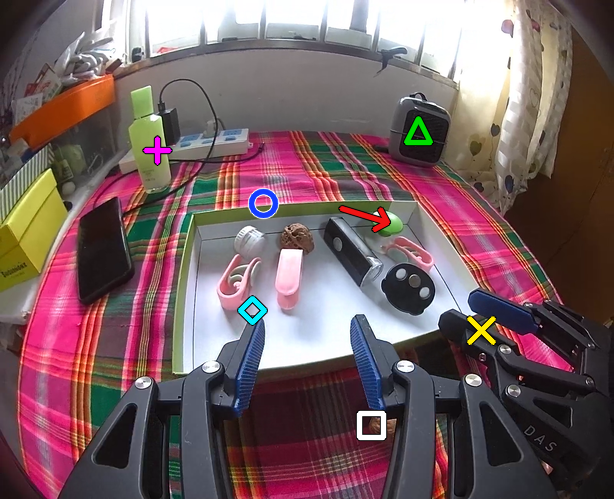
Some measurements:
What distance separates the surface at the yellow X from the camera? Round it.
Roughly 0.10 m.
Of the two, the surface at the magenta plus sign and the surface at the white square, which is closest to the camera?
The surface at the white square.
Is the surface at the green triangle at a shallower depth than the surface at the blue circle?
No.
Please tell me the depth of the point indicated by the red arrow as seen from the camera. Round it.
Roughly 0.22 m.
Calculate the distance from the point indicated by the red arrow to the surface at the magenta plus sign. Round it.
Roughly 0.30 m.
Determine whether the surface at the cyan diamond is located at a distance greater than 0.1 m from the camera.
Yes.
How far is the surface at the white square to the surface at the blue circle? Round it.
Roughly 0.25 m.
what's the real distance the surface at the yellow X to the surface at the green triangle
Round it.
Roughly 0.39 m.
